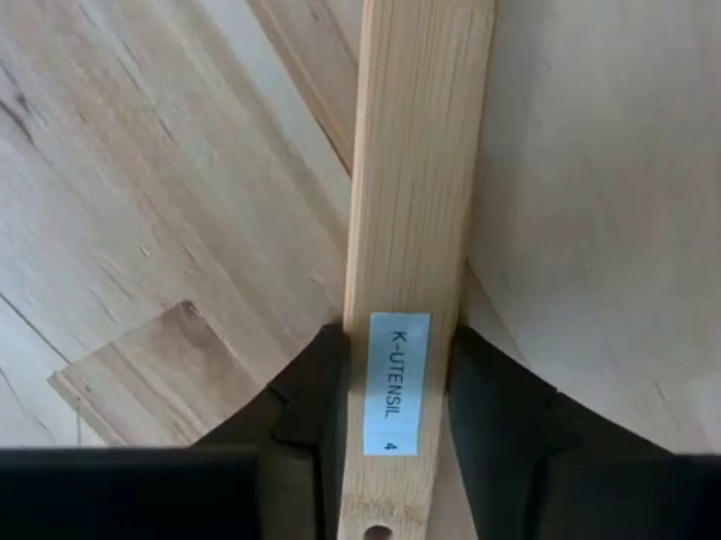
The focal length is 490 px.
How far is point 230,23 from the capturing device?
0.076 meters

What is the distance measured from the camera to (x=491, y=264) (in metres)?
0.090

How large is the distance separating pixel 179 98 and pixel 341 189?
0.031 meters

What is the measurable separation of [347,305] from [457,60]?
0.045 m

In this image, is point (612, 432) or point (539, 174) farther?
point (539, 174)

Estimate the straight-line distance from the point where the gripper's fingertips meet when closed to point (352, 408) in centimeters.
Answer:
1.8

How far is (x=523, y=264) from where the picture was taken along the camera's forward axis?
90mm

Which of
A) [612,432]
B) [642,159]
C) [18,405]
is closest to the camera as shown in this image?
[612,432]

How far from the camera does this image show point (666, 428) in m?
0.105

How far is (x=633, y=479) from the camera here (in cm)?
4.2

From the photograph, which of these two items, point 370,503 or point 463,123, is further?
point 370,503

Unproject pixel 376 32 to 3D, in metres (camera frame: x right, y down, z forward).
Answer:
(0.002, -0.037, 0.075)

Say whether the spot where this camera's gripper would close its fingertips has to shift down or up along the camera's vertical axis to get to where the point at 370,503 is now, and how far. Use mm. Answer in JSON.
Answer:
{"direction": "down", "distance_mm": 32}

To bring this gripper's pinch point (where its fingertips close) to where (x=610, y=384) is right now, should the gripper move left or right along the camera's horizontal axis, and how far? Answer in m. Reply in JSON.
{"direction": "right", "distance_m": 0.043}

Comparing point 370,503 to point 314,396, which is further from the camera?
point 370,503

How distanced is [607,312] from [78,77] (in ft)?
0.340

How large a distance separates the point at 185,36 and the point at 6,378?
0.081 meters

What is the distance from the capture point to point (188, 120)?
0.082 metres

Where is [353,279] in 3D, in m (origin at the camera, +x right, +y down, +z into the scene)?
(-0.001, 0.002, 0.087)

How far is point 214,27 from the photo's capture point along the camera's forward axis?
77mm

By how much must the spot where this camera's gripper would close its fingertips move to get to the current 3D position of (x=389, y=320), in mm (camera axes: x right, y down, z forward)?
(-3, -11, -20)

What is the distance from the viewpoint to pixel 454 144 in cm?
7.8

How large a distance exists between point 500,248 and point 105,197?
0.072 meters

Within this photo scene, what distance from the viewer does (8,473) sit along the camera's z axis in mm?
35

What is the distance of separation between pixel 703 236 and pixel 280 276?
7.8 cm

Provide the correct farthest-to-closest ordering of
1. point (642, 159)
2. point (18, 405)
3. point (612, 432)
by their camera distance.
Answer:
point (18, 405) → point (642, 159) → point (612, 432)

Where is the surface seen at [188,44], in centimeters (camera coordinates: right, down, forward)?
(-2.8, -3.6, 7.7)
